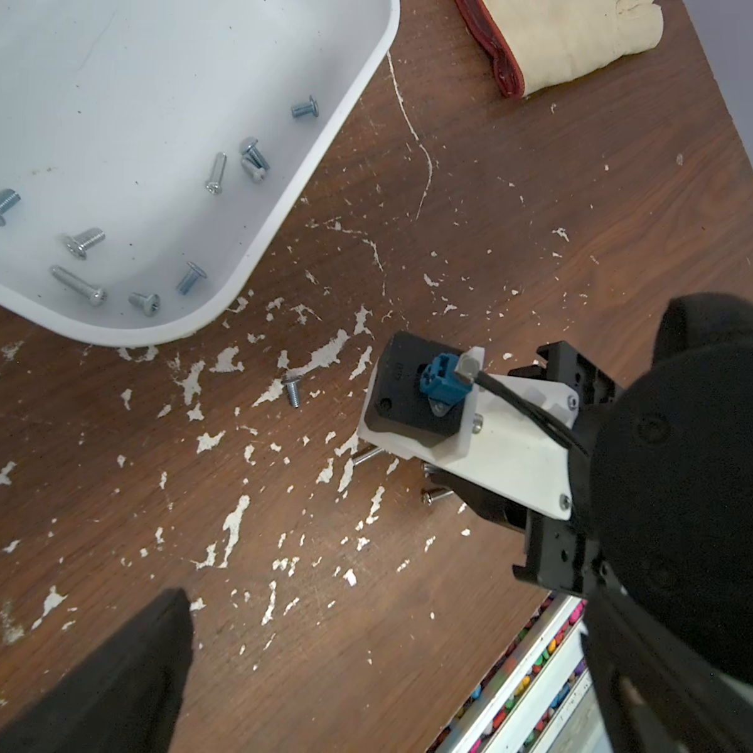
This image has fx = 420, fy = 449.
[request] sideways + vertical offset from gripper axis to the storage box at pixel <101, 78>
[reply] 14.5 cm left / 11.6 cm up
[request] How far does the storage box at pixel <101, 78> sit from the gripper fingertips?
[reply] 26.8 cm
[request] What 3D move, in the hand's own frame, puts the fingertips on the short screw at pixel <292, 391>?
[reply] 5.2 cm left / 2.9 cm down / 14.6 cm forward
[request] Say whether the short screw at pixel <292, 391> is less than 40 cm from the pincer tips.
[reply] yes
